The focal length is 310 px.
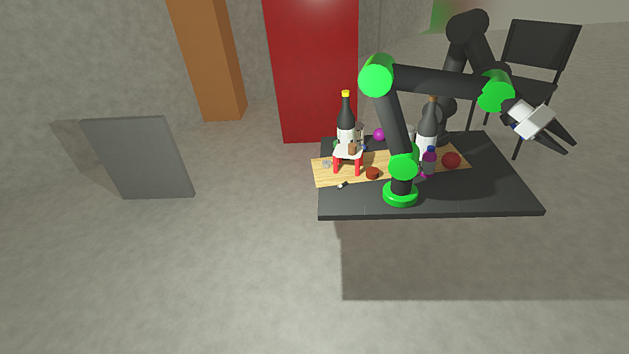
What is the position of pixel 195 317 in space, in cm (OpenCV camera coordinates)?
(-58.2, 68.5, 152.9)

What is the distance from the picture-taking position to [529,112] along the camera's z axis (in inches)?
34.89

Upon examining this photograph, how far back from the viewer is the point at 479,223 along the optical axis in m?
1.872

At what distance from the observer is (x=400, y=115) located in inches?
37.40

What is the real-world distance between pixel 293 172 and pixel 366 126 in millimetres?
923

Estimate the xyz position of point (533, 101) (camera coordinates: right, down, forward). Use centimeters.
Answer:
(145.0, -49.9, 206.5)

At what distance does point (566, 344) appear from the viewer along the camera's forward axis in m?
1.311

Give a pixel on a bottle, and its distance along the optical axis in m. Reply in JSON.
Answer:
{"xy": [428, 162], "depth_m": 1.190}

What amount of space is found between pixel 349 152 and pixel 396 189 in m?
0.243

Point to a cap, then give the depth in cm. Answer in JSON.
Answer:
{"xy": [372, 173], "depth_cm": 123.6}

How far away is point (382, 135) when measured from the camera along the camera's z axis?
1430mm

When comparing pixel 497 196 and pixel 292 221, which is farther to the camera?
pixel 292 221

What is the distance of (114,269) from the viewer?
1.796 metres

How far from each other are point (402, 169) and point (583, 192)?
175.1 cm

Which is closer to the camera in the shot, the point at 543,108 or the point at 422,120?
the point at 543,108

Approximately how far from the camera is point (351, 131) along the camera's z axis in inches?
50.54

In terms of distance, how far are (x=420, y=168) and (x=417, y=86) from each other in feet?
1.521

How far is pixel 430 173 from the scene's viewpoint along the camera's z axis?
4.001 feet

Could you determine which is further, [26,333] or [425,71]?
[26,333]
